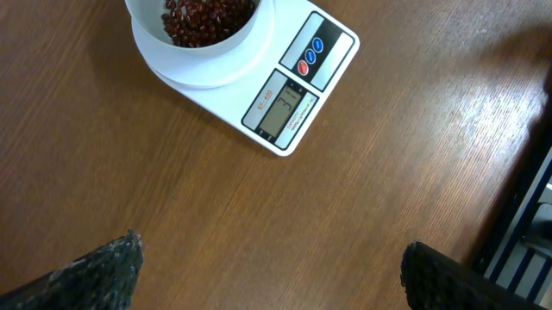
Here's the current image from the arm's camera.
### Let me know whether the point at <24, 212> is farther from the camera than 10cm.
yes

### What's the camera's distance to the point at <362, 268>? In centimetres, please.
roughly 29.9cm

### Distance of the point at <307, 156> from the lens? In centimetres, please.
roughly 30.6cm

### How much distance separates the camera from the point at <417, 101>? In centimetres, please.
roughly 30.6cm

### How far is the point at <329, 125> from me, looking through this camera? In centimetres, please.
roughly 30.7cm

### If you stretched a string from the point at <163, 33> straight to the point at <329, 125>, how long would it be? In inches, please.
roughly 7.5in

